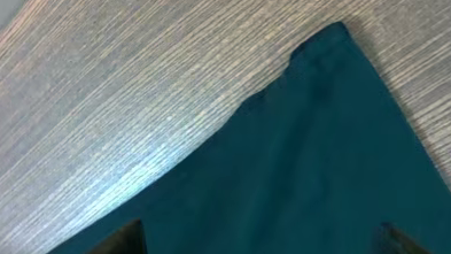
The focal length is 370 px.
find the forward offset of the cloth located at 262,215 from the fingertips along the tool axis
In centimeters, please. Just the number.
10.1

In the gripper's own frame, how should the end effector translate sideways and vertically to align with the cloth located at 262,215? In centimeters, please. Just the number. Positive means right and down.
[-0.2, 8.2]

